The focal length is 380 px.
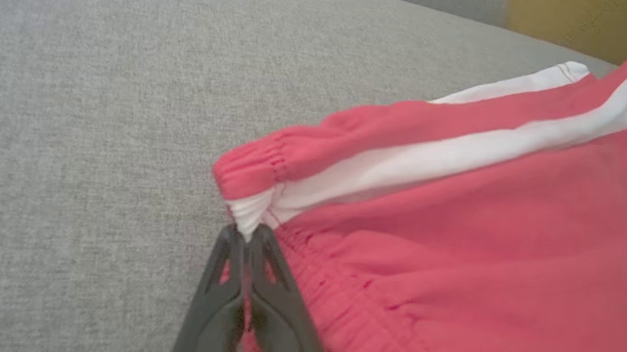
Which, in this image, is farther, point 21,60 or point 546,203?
point 546,203

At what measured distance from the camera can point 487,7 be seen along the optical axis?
0.533 metres

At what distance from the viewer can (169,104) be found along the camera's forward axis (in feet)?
0.488

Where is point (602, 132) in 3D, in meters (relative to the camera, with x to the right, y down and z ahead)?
(0.156, -0.023, 0.231)

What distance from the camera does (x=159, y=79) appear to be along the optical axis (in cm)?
15.5

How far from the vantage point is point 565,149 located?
20.4 cm

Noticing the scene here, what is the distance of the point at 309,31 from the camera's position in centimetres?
22.3

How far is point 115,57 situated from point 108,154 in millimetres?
54

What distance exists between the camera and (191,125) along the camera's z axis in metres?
0.147

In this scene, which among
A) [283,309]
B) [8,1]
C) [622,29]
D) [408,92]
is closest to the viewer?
[283,309]

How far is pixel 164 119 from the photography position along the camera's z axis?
0.143 metres

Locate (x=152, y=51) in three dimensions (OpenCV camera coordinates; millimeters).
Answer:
(-73, -57, 163)

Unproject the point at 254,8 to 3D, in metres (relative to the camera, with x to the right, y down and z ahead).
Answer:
(-0.034, -0.097, 0.219)

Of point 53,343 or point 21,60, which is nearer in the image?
point 53,343

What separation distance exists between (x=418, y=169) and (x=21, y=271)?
0.136 meters

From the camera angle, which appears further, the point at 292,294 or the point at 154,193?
the point at 154,193

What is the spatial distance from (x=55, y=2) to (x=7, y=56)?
0.143 ft

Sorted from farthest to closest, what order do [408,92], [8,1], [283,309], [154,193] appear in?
1. [408,92]
2. [8,1]
3. [154,193]
4. [283,309]

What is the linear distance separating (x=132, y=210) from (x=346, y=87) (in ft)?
0.414

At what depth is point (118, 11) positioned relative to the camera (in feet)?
0.565

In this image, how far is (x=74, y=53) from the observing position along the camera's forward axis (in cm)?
14.6

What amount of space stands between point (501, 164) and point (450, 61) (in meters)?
0.113
